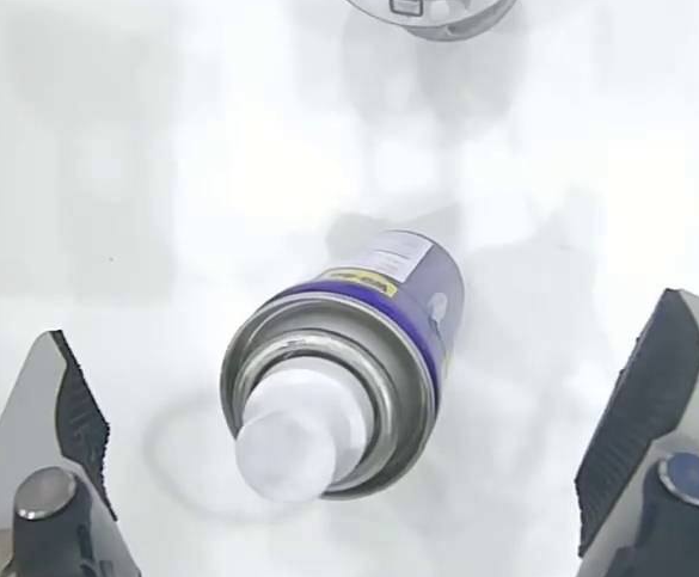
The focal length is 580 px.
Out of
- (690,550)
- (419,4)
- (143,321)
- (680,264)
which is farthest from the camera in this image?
(143,321)

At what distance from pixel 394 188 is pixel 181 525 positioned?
0.17 meters

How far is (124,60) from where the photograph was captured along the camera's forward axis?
20.9 centimetres

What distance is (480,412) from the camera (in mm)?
204

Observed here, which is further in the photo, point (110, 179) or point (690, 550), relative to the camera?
point (110, 179)

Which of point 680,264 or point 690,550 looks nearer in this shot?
point 690,550

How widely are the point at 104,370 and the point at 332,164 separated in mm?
130

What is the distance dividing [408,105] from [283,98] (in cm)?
4.3

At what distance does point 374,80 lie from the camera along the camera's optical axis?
18.8cm

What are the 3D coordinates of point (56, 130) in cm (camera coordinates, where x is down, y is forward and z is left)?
(-5.8, 22.3, 11.2)

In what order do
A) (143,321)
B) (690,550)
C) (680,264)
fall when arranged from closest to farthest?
(690,550), (680,264), (143,321)

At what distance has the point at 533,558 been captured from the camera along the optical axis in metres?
0.21

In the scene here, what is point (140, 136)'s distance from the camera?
0.21m

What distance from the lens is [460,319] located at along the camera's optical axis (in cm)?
19.8

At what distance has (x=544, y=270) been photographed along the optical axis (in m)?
0.19

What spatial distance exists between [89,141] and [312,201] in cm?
9.0

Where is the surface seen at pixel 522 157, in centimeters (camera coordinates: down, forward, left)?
(-4.0, 18.1, -5.5)

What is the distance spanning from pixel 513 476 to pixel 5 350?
0.22m

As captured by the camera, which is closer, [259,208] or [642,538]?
[642,538]

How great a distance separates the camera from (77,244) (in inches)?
9.18

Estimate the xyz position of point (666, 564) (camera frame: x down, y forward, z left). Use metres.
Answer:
(0.034, 0.069, -0.038)

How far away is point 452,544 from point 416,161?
14.1 centimetres

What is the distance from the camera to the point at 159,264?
0.23 meters
